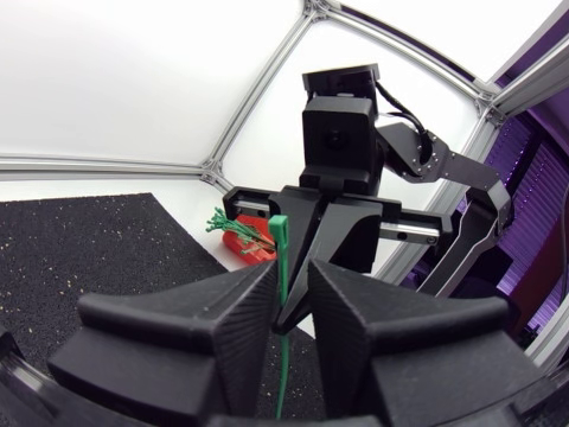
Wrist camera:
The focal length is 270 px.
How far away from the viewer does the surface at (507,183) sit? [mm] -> 1898 millimeters.
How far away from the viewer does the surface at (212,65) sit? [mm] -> 657 millimeters.
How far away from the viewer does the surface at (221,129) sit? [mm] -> 896 millimeters.
